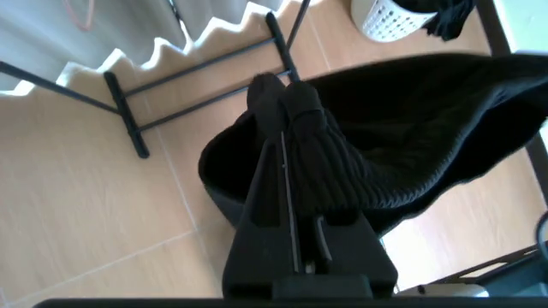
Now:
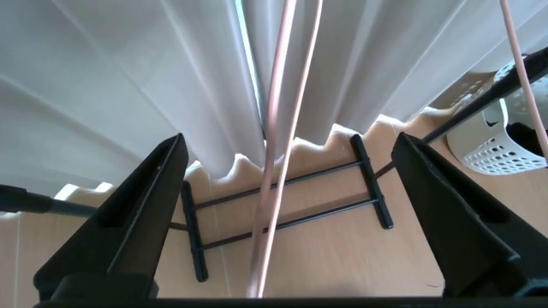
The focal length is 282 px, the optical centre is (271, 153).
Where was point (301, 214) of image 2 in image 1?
[225, 90]
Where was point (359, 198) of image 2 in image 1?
[274, 71]
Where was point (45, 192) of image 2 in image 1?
out of view
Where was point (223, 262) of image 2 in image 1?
[161, 141]
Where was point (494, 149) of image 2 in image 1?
[379, 11]
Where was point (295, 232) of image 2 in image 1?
[221, 106]
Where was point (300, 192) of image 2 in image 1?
[223, 71]
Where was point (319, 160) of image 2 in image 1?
[238, 40]
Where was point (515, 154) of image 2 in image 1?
[393, 13]
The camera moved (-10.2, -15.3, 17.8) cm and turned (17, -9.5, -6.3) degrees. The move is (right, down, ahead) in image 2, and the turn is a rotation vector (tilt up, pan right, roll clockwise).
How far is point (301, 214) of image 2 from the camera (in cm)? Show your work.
Same point in image 1: (225, 90)
Lens distortion: small
With the camera's turn undone = (225, 90) rotated by (-17, 9.5, 6.3) degrees = (275, 173)
Parallax in y = 173 - 214 = -41 px
Pixels from centre = 173 - 153 = 20 px
Depth = (focal length × move down - pixels from centre × move ahead) / parallax = (282 × (-15.3) - 20 × 17.8) / (-41) = (-4314.6 - 356) / (-41) = -4670.6 / (-41) = 113.9 cm
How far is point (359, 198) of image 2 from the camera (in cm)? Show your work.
Same point in image 1: (274, 71)
Lens distortion: small
With the camera's turn undone = (274, 71) rotated by (-17, 9.5, 6.3) degrees = (325, 160)
Parallax in y = 160 - 198 = -38 px
Pixels from centre = 160 - 153 = 7 px
Depth = (focal length × move down - pixels from centre × move ahead) / parallax = (282 × (-15.3) - 7 × 17.8) / (-38) = (-4314.6 - 124.6) / (-38) = -4439.2 / (-38) = 116.8 cm
